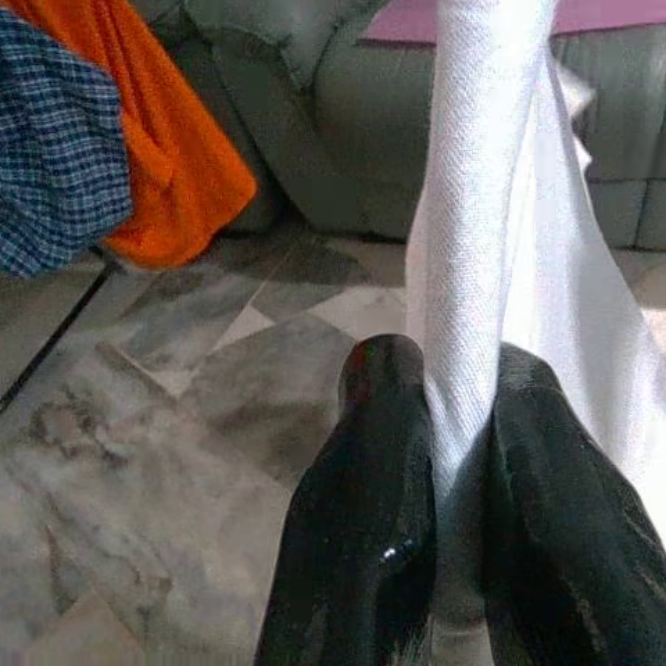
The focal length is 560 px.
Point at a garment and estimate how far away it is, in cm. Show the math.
Location: (42, 153)
Opposite edges: (44, 35), (44, 269)
Span in the image = 269 − 35 = 234 px
Real span ≈ 30.8 cm
Depth = focal length × real span / span in the image = 560 × 30.8 / 234 = 73.7 cm
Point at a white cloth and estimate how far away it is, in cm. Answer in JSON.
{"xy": [479, 235], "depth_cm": 6.5}
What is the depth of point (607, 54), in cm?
82.3
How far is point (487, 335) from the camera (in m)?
0.067
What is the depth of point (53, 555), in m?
0.905
